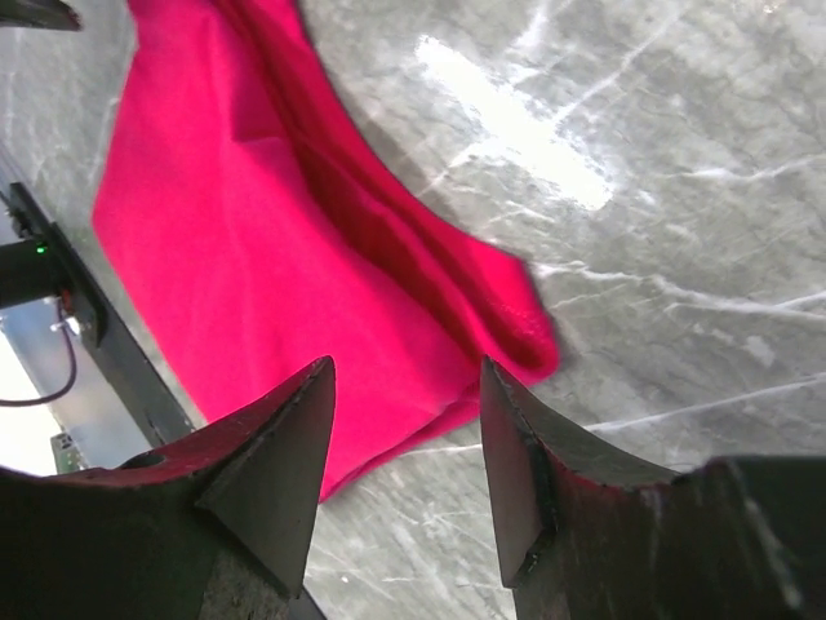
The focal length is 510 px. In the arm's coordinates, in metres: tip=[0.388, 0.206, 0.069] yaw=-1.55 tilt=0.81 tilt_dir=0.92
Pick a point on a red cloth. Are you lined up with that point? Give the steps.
Red cloth: pixel (265, 244)
Spot straight below the gripper: (488, 320)
Gap right in the picture ≈ -0.092 m
Gap up in the picture ≈ 0.018 m
Picture right, in the arm's axes = (cos(yaw), sin(yaw)) = (cos(-1.55), sin(-1.55)) = (0.021, -1.000)
Picture up, in the arm's axes = (-sin(yaw), cos(yaw)) = (1.000, 0.021)
Move = gap right · picture right + gap up · picture up = -0.092 · (0.021, -1.000) + 0.018 · (1.000, 0.021) = (0.016, 0.092) m
Target = tip + move = (0.388, 0.206) + (0.016, 0.092) = (0.404, 0.298) m
Length of the move = √(0.016² + 0.092²) = 0.093 m
Lined up (within 0.02 m)? 0.093 ≥ 0.02, so no
